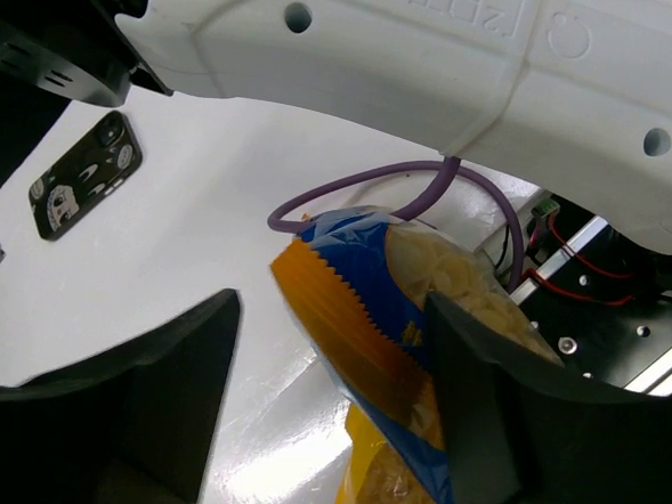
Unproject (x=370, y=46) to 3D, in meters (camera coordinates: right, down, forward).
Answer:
(0.009, -0.053, 0.114)

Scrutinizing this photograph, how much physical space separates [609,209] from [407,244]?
6.9cm

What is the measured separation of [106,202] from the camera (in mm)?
471

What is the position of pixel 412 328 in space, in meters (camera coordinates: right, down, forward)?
(0.024, 0.024, 0.139)

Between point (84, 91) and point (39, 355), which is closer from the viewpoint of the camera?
point (84, 91)

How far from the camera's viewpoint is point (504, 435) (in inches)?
2.85

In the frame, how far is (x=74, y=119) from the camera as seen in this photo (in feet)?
1.727

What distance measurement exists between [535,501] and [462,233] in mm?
251

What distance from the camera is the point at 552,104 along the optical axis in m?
0.117

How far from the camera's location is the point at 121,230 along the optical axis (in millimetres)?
452

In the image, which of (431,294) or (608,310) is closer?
(431,294)

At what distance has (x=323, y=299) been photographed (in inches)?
4.57

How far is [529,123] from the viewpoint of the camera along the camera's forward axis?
12.0 cm

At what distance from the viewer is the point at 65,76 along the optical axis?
133 mm

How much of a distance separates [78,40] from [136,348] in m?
0.086

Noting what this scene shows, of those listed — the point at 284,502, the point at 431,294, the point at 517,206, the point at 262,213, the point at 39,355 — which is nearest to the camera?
the point at 431,294

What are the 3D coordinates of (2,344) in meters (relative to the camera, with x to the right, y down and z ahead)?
(-0.363, 0.101, 0.495)

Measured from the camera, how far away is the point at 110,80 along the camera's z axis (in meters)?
0.130

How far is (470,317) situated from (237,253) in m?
0.295

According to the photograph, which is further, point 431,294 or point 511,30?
point 431,294

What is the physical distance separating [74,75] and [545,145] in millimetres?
138

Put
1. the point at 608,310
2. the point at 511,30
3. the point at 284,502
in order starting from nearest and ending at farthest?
1. the point at 511,30
2. the point at 608,310
3. the point at 284,502

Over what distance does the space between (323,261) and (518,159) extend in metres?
0.071
